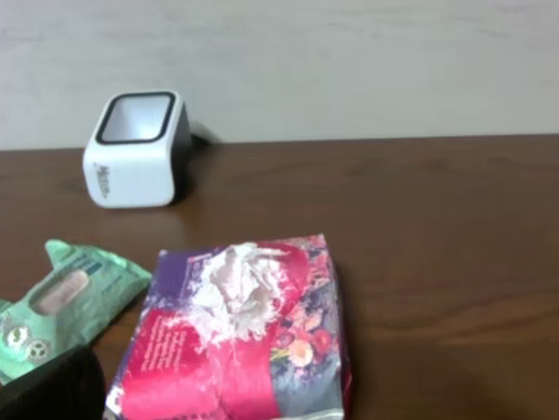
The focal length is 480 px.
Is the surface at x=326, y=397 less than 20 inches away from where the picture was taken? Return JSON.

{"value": true}

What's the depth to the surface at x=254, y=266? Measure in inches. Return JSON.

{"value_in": 11.7}

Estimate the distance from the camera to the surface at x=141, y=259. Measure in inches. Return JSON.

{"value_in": 16.8}

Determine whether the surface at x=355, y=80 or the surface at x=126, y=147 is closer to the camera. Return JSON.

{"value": "surface at x=126, y=147"}

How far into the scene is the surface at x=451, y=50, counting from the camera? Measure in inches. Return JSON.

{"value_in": 20.8}

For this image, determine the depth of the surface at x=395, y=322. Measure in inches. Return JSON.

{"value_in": 12.9}

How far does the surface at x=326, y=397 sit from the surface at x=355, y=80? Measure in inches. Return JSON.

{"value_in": 16.3}

